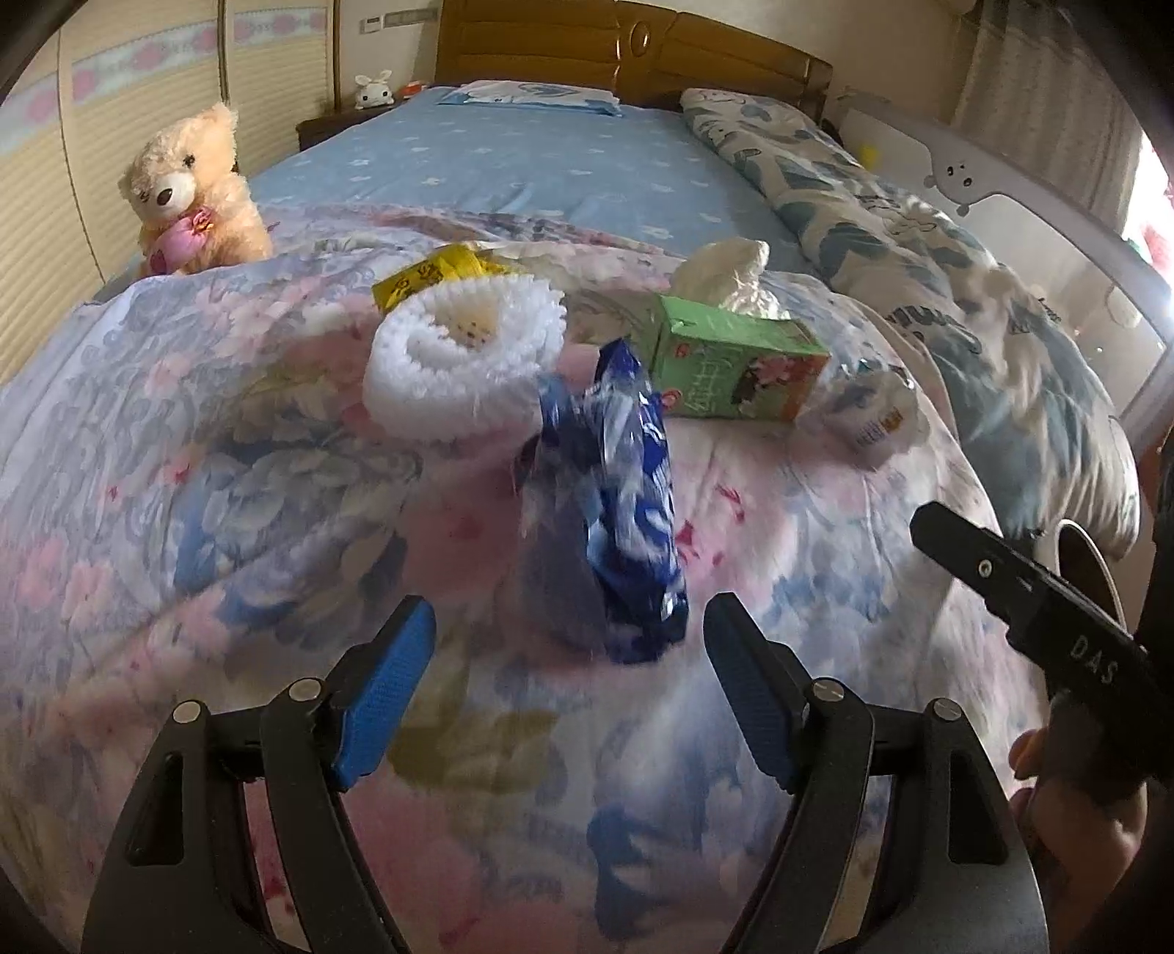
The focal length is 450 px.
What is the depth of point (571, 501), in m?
0.120
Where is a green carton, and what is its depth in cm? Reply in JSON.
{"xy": [711, 362], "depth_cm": 18.6}
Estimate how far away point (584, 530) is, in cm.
11.4
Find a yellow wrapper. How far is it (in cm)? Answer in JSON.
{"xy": [450, 263], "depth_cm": 18.5}
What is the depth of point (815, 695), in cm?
6.7
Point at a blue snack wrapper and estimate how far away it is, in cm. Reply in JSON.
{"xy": [596, 488], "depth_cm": 12.0}
